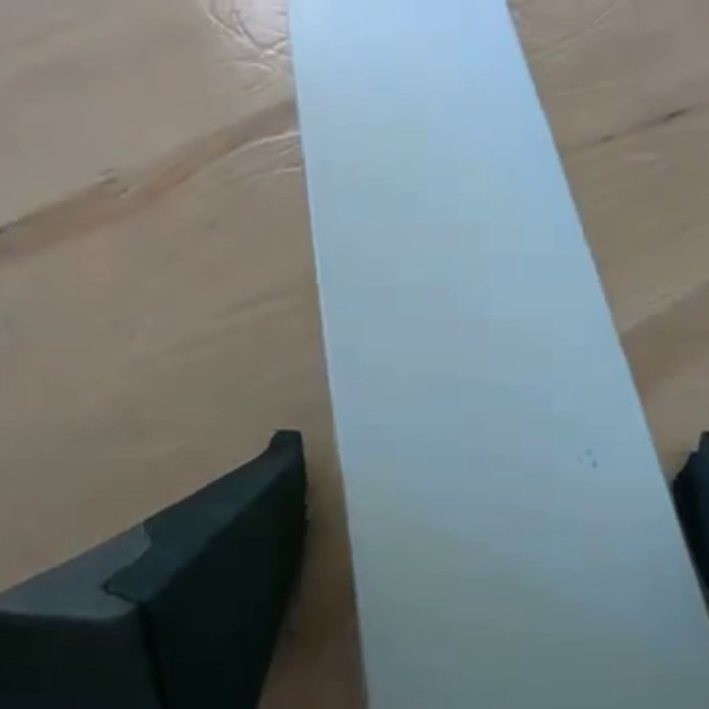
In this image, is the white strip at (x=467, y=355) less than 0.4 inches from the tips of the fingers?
No
